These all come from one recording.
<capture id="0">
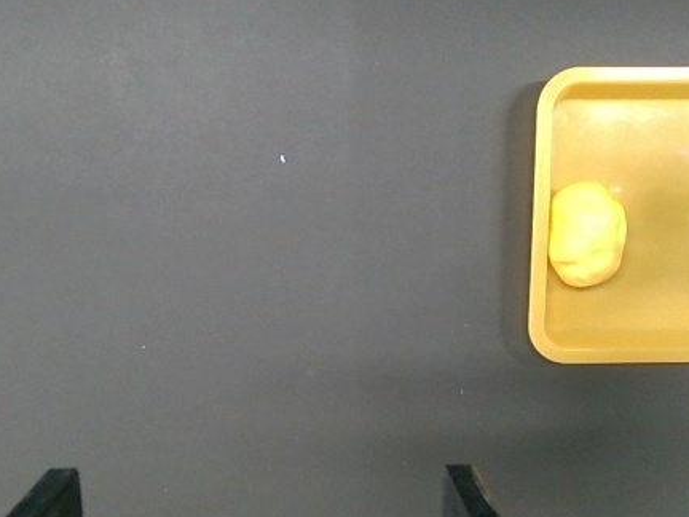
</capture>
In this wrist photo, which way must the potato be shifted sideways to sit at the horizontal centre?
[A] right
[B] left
B
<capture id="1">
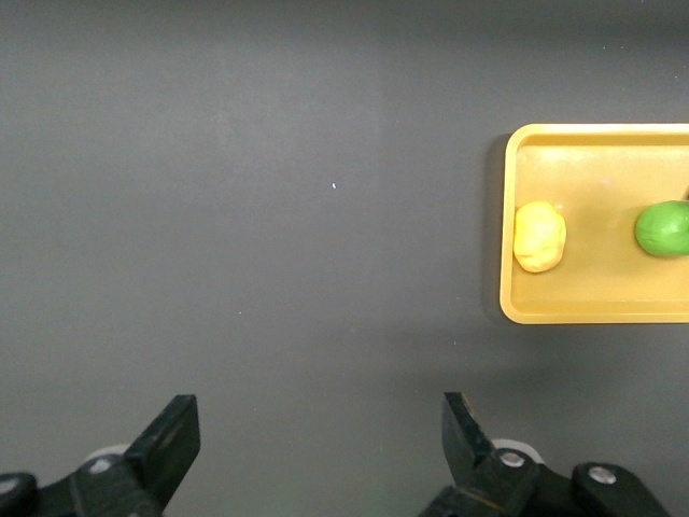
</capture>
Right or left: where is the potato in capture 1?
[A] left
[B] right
B
